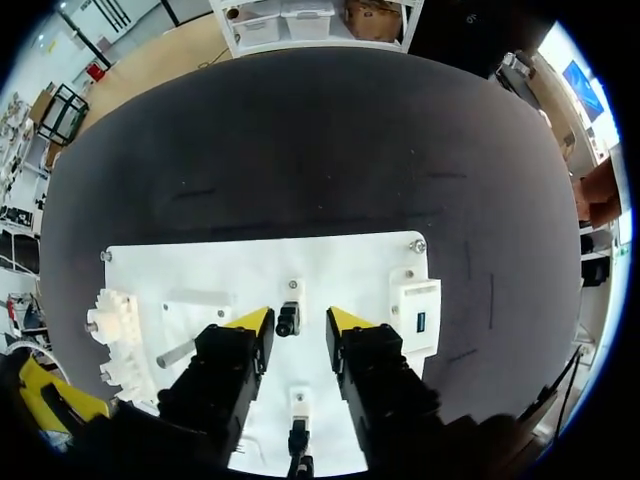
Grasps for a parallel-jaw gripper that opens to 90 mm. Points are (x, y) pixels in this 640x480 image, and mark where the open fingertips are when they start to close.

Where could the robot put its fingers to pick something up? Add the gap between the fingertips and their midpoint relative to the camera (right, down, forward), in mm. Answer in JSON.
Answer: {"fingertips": [[267, 300], [318, 301]], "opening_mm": 29, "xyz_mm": [-8, 38, 114]}

